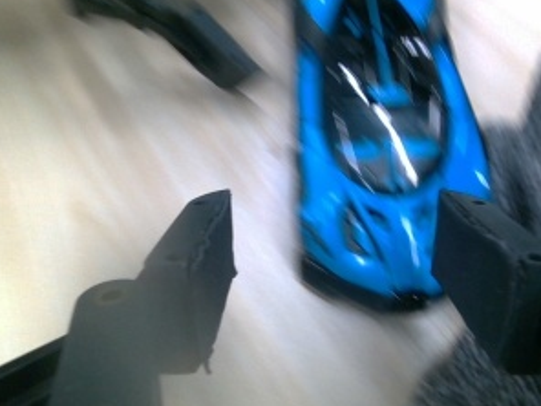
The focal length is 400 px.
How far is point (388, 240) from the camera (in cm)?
12.1
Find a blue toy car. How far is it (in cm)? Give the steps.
Location: (390, 145)
Edges: (298, 141), (478, 136)
Span in the image = sqrt((478 - 298)**2 + (141 - 136)**2) = 180 px
Actual span ~ 6.0 cm
Depth = focal length * actual span / span in the image = 400 * 6.0 / 180 = 13.3 cm
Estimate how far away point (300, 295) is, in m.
0.138
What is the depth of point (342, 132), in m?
0.138
